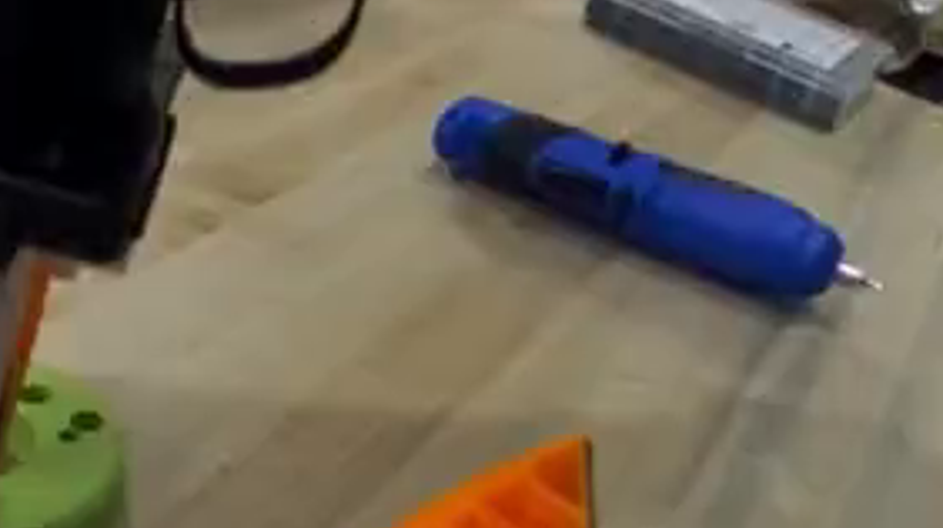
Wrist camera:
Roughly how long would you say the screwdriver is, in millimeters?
228
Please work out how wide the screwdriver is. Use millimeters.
45
